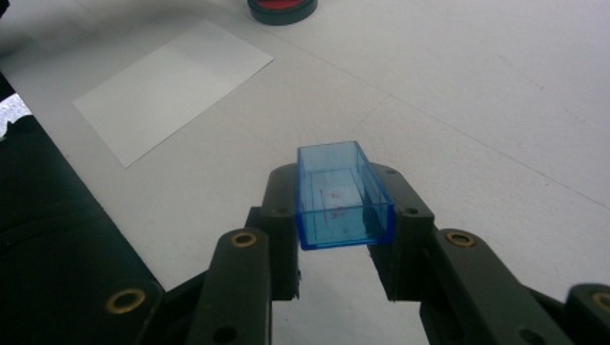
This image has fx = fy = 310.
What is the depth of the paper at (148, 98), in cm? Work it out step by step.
Real size ≈ 14.4 cm
Endpoints: (99, 134), (233, 37)
Apparent size = √((233 − 99)² + (134 − 37)²) = 165 px
Distance from the camera = focal length × real size ÷ apparent size = 310 × 14.4 ÷ 165 = 27.1 cm
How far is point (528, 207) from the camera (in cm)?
17.9
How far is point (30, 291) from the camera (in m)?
0.185
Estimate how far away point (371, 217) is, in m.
0.078
